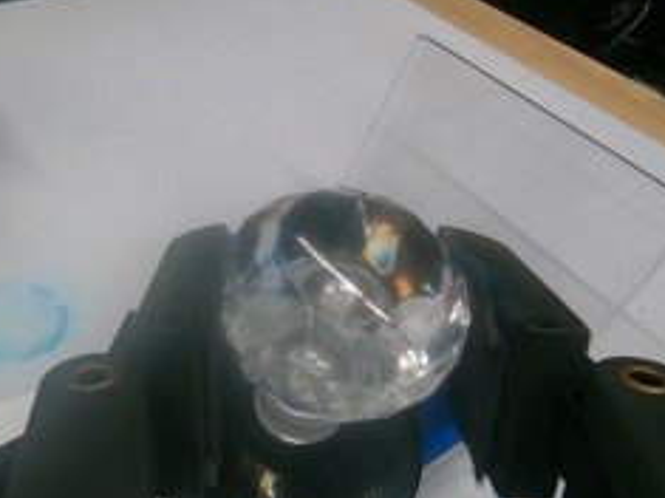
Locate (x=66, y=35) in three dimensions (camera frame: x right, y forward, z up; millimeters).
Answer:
(-188, 422, 151)

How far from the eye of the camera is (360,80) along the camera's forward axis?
42.7cm

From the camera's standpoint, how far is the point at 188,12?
468 millimetres

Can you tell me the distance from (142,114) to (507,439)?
0.336 m

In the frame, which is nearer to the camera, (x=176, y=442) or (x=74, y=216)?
(x=176, y=442)

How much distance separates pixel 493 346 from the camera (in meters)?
0.082

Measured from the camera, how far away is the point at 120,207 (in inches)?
12.16

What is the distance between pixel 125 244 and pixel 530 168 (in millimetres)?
186

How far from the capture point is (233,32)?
453 millimetres

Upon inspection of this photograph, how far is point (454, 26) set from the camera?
1.655ft

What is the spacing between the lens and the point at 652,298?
31.4 centimetres

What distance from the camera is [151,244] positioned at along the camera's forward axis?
0.293 metres

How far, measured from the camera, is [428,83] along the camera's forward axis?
0.928 feet

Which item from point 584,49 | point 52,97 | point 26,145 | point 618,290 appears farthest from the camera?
point 584,49

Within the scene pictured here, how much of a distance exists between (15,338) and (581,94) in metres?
0.427

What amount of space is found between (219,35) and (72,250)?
231 millimetres

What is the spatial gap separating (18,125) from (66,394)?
0.331 metres

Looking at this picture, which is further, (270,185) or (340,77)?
(340,77)

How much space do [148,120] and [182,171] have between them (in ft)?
0.172

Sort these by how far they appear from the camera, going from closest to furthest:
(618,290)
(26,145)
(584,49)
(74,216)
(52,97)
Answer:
(618,290) < (74,216) < (26,145) < (52,97) < (584,49)

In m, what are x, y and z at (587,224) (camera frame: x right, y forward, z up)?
(0.100, 0.252, 0.009)

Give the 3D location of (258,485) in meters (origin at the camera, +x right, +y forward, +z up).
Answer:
(-0.011, 0.091, -0.036)

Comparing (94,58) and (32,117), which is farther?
(94,58)
